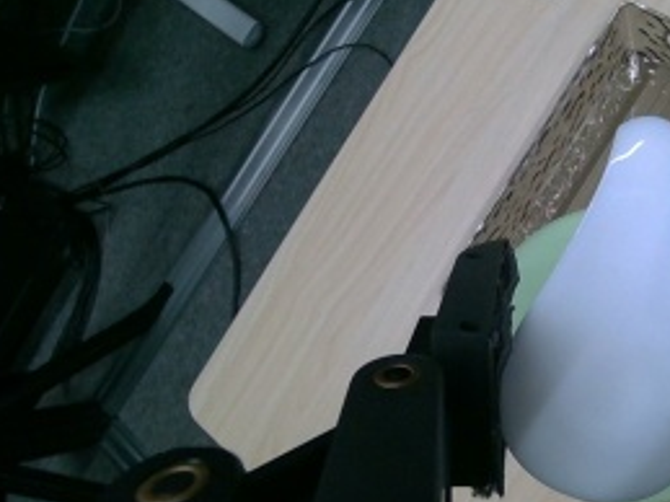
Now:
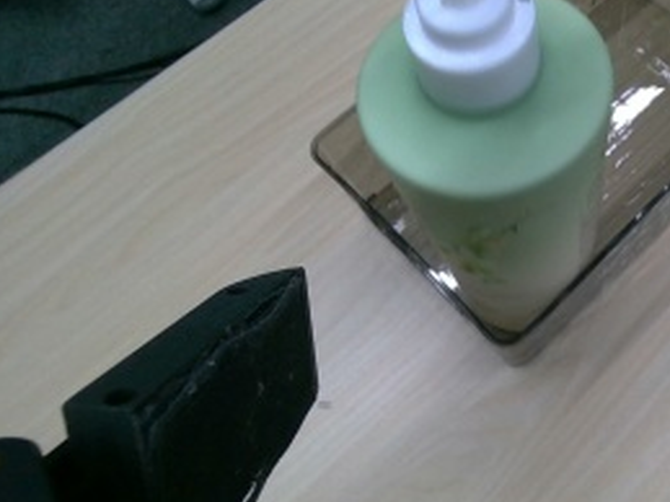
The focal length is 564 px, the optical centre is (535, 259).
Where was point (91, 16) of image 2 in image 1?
[164, 79]
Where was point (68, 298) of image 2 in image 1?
[303, 401]
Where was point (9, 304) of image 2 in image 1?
[268, 411]
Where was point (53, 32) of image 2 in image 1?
[141, 103]
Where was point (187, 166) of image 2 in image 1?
[343, 290]
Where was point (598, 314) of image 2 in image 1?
hidden
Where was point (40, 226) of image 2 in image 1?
[264, 354]
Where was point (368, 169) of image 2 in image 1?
hidden
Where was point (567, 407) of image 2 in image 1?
hidden
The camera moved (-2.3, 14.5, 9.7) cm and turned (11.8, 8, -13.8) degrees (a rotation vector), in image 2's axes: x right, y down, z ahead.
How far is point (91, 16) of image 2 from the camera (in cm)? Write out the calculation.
Match in image 1: (164, 79)
Lens distortion: small
With the camera's turn undone = (164, 79) rotated by (-11.8, -8, 13.8) degrees = (112, 94)
Parallax in y = 94 − 16 = 78 px
Pixels from centre = 94 − 259 = -165 px
Depth = (focal length × move down − pixels from centre × move ahead) / parallax = (564 × 14.5 − (-165) × 9.7) / 78 = (8178 − (-1600.5)) / 78 = 9778.5 / 78 = 125.4 cm
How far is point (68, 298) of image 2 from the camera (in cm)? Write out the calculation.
Match in image 1: (303, 401)
Lens distortion: small
With the camera's turn undone = (303, 401) rotated by (-11.8, -8, 13.8) degrees = (137, 468)
Parallax in y = 468 − 298 = 170 px
Pixels from centre = 468 − 259 = 209 px
Depth = (focal length × move down − pixels from centre × move ahead) / parallax = (564 × 14.5 − 209 × 9.7) / 170 = (8178 − 2027.3) / 170 = 6150.7 / 170 = 36.2 cm
